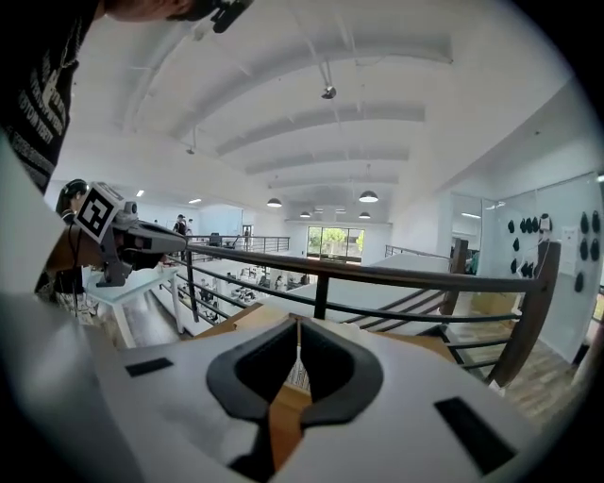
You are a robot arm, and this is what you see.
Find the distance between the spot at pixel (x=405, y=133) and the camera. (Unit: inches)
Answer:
94.4 inches.
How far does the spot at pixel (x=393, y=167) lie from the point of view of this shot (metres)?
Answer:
3.812 metres.
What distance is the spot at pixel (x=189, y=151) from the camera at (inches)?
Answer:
90.2 inches.
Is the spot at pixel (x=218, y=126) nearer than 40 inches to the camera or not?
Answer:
No.
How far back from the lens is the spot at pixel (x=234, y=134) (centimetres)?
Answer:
300.1 centimetres.
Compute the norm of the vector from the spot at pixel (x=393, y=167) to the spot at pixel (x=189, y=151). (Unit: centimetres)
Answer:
564.9 centimetres.
